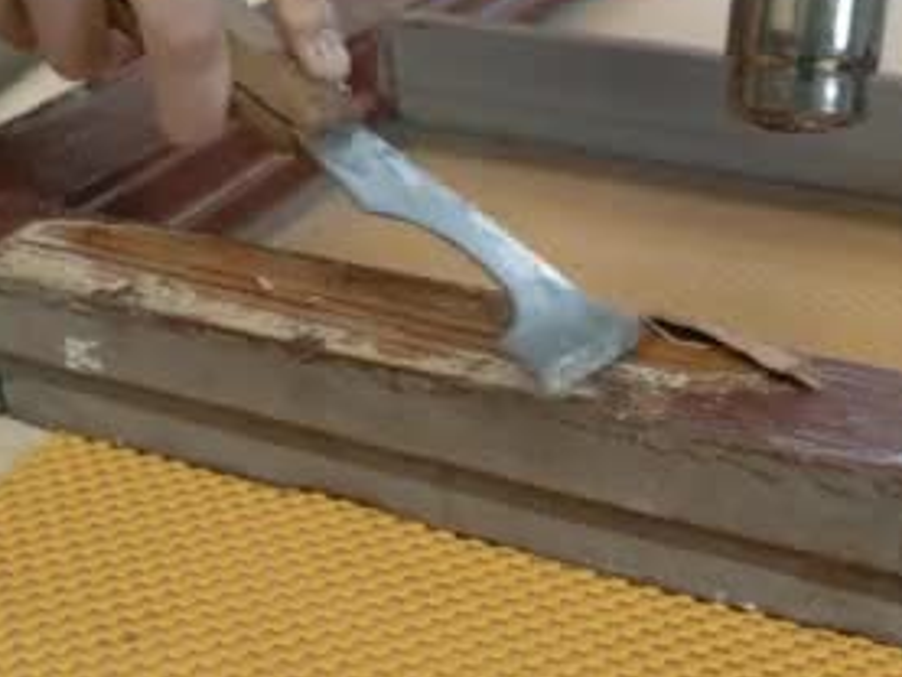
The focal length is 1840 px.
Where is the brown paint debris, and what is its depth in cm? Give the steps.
Location: (740, 349)
Opposite edges: (649, 320), (822, 382)
Size in pixels = √((822 - 649)² + (382 - 320)²) = 184 px
Physical size ≈ 4.8 cm
Depth = focal length · physical size / size in pixels = 1840 · 4.8 / 184 = 48.0 cm
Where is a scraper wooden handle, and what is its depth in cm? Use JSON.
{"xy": [252, 53], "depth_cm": 53.0}
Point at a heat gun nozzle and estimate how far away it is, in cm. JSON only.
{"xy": [805, 37], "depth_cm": 50.4}
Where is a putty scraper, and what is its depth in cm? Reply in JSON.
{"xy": [411, 190], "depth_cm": 51.3}
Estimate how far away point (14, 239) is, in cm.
55.8
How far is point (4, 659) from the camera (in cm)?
47.5
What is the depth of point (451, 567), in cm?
51.4
